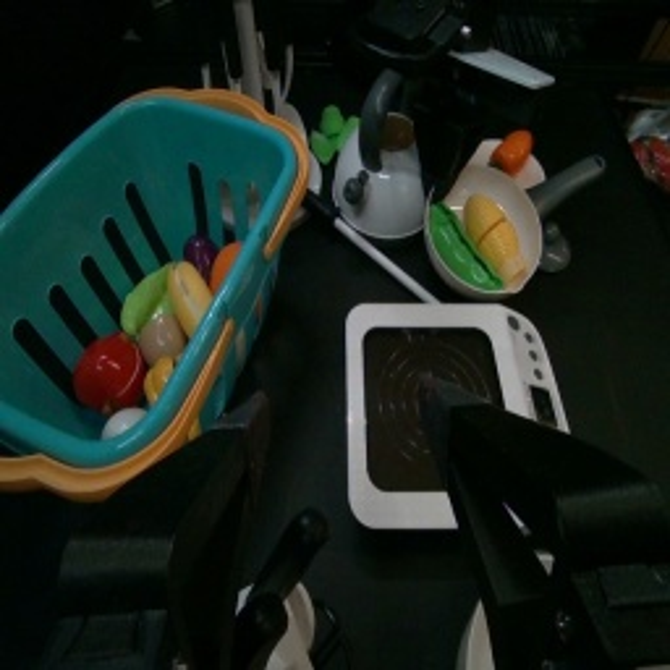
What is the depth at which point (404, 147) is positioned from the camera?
412mm

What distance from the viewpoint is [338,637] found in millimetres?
287

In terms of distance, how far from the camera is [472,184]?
1.453ft

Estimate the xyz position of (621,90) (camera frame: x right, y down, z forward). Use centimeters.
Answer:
(43.6, -28.4, 62.0)

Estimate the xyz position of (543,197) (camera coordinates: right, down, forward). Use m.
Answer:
(0.222, -0.113, 0.438)

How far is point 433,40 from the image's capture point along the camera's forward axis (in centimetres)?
25.0

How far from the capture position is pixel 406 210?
429 millimetres

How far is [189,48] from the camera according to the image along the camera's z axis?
0.65m

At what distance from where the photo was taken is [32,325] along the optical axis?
0.32 meters

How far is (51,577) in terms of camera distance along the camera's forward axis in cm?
31.4

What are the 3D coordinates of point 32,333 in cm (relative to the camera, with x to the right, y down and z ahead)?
(-23.8, -0.3, 31.9)

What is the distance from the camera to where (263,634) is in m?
0.15
